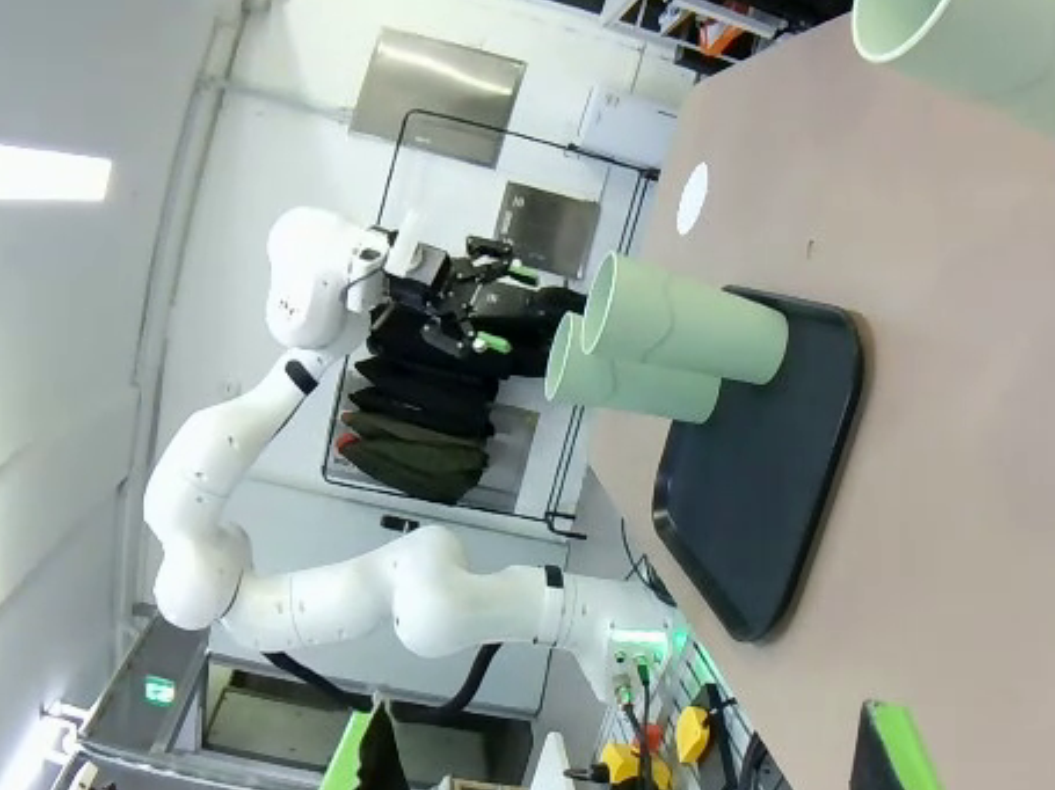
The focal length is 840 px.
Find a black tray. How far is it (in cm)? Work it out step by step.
Pixel: (745, 483)
Edge pixels: (705, 598), (805, 302)
Apparent size = sqrt((805 - 705)^2 + (598 - 302)^2) = 312 px
Physical size: about 26.4 cm
Depth = focal length * physical size / apparent size = 840 * 26.4 / 312 = 71.1 cm
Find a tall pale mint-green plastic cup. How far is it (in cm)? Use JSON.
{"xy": [970, 3], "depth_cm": 24.2}
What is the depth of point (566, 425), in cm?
461.3
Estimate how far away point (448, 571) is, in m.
1.094
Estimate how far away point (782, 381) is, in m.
0.676
